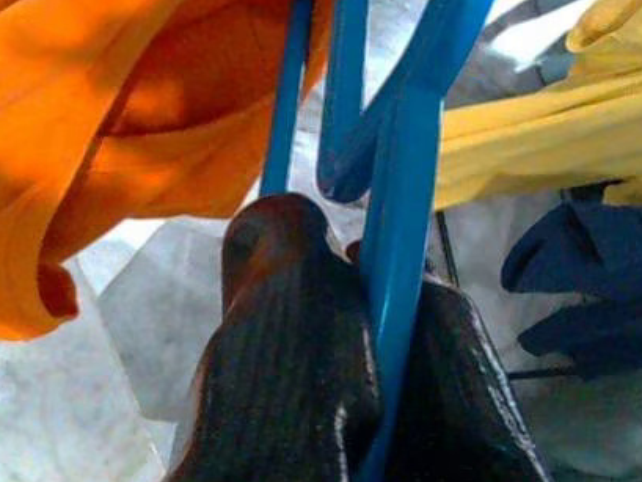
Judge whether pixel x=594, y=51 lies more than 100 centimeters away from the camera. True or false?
False.
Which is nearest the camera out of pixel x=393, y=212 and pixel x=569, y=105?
pixel x=393, y=212
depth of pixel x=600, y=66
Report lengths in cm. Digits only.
76.9
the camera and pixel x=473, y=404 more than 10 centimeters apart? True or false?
False.
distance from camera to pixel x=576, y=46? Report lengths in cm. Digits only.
75.3
